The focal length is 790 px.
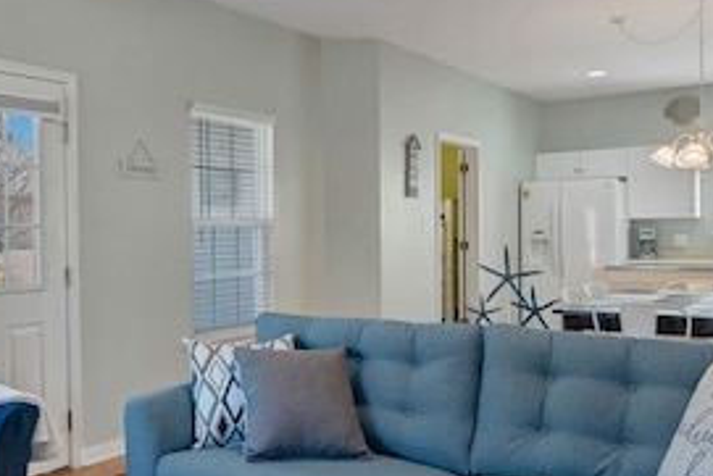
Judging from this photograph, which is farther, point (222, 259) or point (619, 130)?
point (619, 130)

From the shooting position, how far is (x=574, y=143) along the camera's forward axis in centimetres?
916

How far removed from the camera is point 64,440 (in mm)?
3782

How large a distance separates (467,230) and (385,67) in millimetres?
2384

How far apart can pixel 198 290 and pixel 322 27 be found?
6.76ft

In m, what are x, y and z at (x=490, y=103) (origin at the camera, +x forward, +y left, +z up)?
(7.99, -1.18, 1.28)

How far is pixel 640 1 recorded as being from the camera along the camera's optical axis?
530cm

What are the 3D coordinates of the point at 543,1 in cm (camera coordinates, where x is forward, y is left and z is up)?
(519, -107, 144)

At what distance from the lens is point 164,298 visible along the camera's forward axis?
439cm

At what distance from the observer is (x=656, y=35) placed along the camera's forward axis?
6253 millimetres

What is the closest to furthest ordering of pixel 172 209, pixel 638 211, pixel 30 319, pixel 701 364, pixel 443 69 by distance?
pixel 701 364 → pixel 30 319 → pixel 172 209 → pixel 443 69 → pixel 638 211

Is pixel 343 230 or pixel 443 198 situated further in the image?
pixel 443 198

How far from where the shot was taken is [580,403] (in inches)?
99.9

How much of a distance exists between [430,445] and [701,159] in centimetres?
384

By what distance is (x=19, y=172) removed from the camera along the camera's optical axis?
3535mm

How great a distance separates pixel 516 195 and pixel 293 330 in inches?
236

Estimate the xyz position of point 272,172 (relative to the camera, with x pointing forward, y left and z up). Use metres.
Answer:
(5.34, 0.59, 0.44)

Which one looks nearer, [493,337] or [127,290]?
[493,337]

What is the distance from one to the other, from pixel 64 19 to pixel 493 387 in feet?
8.76

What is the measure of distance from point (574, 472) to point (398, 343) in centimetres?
67

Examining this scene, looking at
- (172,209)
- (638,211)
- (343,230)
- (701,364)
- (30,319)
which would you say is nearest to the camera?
(701,364)

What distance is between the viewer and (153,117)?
169 inches

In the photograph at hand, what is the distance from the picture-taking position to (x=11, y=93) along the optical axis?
11.4ft
